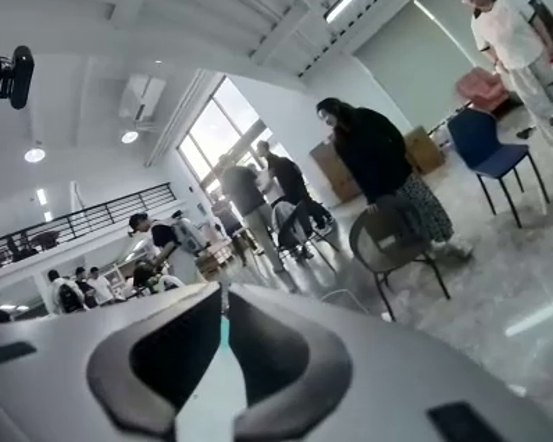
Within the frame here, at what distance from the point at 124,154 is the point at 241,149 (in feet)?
14.70

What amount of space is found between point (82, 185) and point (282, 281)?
21.590 ft

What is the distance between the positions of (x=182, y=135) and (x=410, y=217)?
21.928 ft

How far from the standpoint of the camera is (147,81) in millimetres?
3773

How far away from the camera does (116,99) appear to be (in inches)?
159.97

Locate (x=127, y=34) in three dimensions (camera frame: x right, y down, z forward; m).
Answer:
(-0.995, -1.313, 0.877)

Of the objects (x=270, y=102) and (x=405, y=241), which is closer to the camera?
(x=405, y=241)

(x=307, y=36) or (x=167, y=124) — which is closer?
(x=307, y=36)

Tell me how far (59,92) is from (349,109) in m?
5.96

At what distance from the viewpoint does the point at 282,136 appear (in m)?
4.49

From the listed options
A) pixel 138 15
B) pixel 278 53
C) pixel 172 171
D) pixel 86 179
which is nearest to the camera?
pixel 138 15

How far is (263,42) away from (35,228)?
707.5 centimetres

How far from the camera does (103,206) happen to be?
4.96 m

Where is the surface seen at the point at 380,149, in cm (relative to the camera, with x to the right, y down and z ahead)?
(72.4, -46.1, 137.2)

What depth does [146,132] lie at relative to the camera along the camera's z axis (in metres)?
5.88

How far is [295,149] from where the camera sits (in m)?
4.47

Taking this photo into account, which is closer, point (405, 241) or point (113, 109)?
point (405, 241)

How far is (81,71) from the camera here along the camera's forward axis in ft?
8.71

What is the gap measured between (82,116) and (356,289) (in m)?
6.96

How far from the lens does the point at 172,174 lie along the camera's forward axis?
21.891 feet

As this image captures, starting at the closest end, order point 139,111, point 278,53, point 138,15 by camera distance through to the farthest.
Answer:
point 138,15, point 278,53, point 139,111

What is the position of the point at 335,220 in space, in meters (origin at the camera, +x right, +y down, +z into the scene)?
(0.988, 0.001, 3.593)

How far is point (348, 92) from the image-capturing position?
358.5 centimetres
